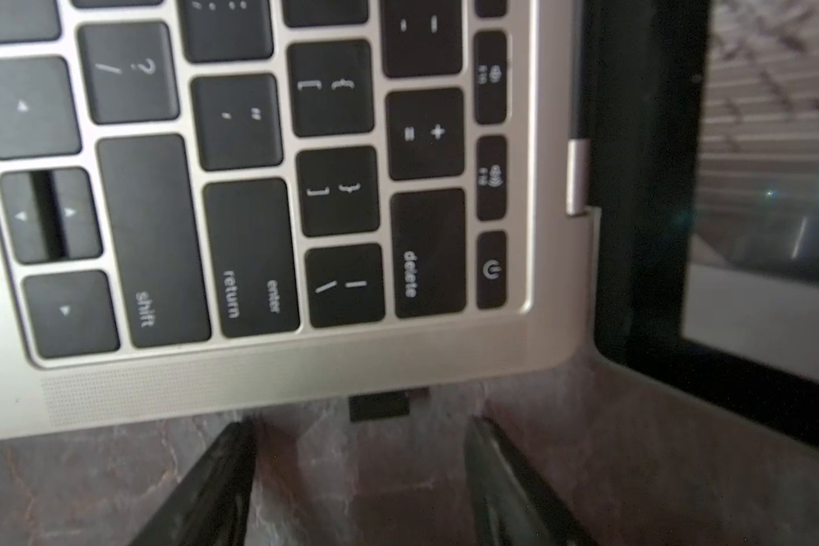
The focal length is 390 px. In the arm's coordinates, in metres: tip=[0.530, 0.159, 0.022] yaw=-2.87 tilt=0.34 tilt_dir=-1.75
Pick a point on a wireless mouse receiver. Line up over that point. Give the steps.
Wireless mouse receiver: pixel (378, 405)
Going straight down, the gripper lands at: (356, 429)
Error right in the picture ≈ 0.004 m
Error up in the picture ≈ 0.010 m
Picture right, in the arm's axes = (cos(yaw), sin(yaw)) = (cos(-2.87), sin(-2.87)) = (-0.963, -0.268)
Picture up, in the arm's axes = (-sin(yaw), cos(yaw)) = (0.268, -0.963)
Move = error right × picture right + error up × picture up = 0.004 × (-0.963, -0.268) + 0.010 × (0.268, -0.963) = (-0.001, -0.011) m
Goal = tip + move = (0.530, 0.159) + (-0.001, -0.011) = (0.529, 0.148) m
Distance to move = √((-0.001)² + (-0.011)²) = 0.011 m
Lined up to begin with (within 0.02 m)? 0.011 < 0.02, so yes
